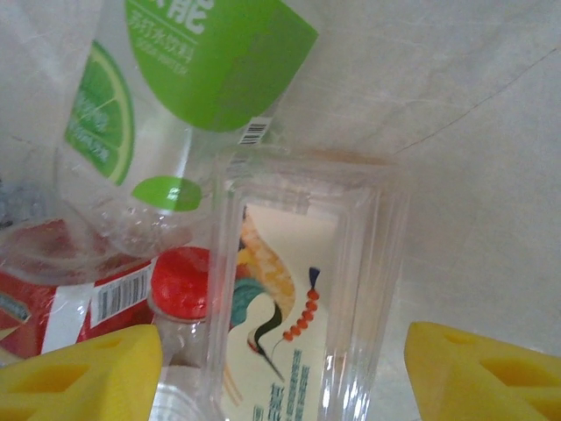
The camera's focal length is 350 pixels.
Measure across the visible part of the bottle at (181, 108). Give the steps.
Real size ≈ 5.6 cm
Edges: (89, 57), (246, 144)
Size in pixels = √((246 - 89)² + (144 - 57)²) = 179 px
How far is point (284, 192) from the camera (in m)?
0.09
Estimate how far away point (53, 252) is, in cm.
14.6
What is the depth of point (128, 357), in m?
0.07
